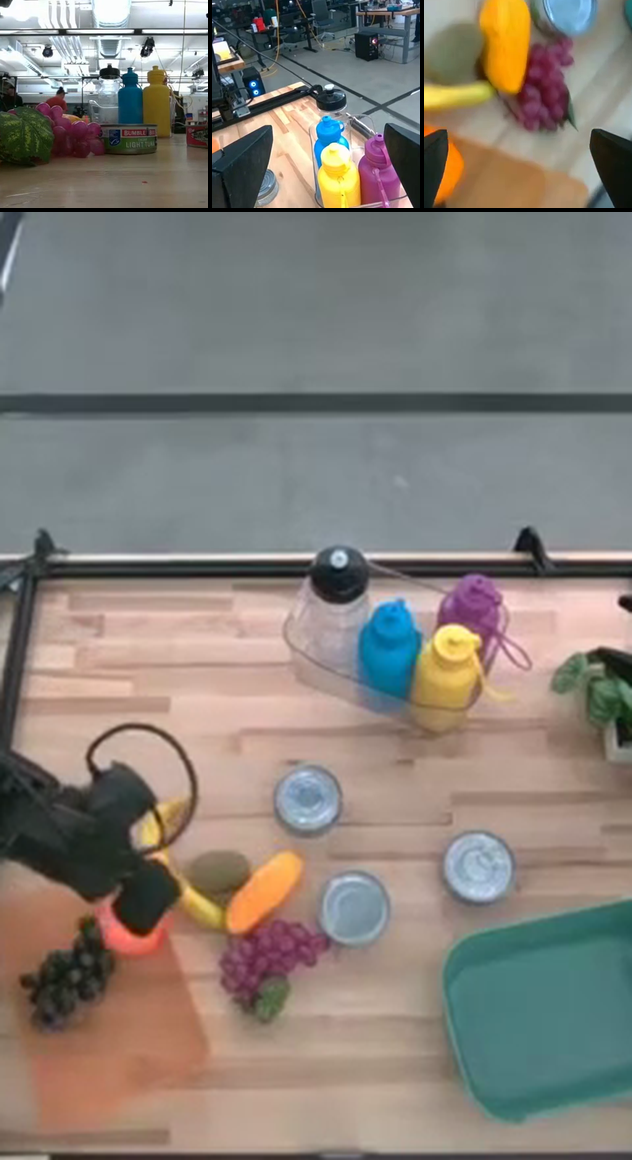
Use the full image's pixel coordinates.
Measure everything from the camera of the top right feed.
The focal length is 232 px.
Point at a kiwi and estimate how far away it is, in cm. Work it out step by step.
Location: (452, 52)
Opposite edges: (449, 26), (449, 84)
Size in the image = 84 - 26 = 58 px
Actual size ≈ 5.7 cm
Depth = focal length × actual size / size in the image = 232 × 5.7 / 58 = 22.8 cm
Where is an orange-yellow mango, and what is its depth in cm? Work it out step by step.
Location: (505, 38)
Opposite edges: (485, 41), (530, 41)
Size in the image = 530 - 485 = 45 px
Actual size ≈ 4.9 cm
Depth = focal length × actual size / size in the image = 232 × 4.9 / 45 = 25.3 cm
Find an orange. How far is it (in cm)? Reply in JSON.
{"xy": [453, 167], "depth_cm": 21.5}
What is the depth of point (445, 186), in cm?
20.8
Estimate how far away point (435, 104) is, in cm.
22.3
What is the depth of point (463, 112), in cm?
26.8
